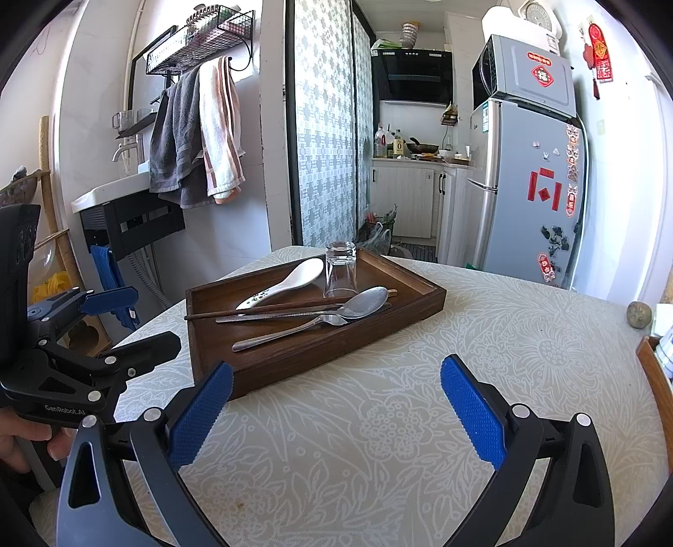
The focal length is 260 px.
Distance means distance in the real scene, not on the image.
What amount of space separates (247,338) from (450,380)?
21.0 centimetres

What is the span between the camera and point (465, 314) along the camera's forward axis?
0.292 meters

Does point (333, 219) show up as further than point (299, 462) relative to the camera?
Yes

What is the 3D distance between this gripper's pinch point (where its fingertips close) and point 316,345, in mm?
93

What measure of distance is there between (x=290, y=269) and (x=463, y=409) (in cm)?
31.7

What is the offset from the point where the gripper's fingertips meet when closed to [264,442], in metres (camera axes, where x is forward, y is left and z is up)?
(0.028, 0.053, -0.079)

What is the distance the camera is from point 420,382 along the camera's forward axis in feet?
0.677

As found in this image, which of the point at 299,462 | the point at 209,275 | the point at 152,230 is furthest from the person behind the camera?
the point at 209,275

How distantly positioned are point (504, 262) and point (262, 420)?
905mm

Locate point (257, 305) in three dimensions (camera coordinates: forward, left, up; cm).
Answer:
(29.7, 9.3, -2.5)

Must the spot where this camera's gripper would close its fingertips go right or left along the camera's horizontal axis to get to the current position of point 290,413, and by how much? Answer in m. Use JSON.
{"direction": "left", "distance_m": 0.036}

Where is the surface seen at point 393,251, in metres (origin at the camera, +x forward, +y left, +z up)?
(2.031, -0.466, 0.260)

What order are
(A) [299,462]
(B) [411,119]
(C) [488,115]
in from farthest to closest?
(B) [411,119] > (C) [488,115] > (A) [299,462]

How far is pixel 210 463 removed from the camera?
136mm

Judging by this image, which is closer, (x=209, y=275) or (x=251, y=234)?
(x=251, y=234)

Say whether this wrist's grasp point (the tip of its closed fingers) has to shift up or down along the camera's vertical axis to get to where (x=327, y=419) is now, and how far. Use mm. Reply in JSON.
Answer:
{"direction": "down", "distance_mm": 67}

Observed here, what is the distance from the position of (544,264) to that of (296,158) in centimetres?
101.2

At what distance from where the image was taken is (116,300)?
0.169 meters

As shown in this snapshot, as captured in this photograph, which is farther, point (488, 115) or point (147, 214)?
point (147, 214)

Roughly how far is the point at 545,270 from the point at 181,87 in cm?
131.9

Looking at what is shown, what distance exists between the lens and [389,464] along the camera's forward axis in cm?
14.1

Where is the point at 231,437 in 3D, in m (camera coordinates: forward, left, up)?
(0.158, 0.078, -0.116)

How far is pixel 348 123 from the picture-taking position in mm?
1413

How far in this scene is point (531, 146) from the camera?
560 mm

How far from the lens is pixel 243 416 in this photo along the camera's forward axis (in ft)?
0.582

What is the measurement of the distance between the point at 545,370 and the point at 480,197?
749 millimetres

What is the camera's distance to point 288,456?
0.487 ft
